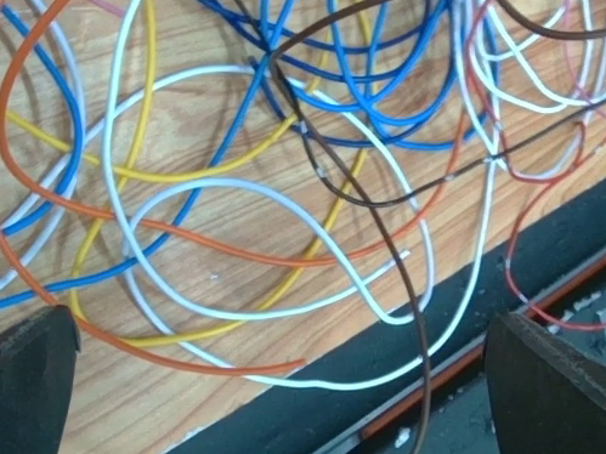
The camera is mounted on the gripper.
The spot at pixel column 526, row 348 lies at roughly 12.5 cm from the camera.
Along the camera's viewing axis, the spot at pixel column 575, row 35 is 29.3 cm out.
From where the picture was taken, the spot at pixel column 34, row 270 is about 18.6 cm away.
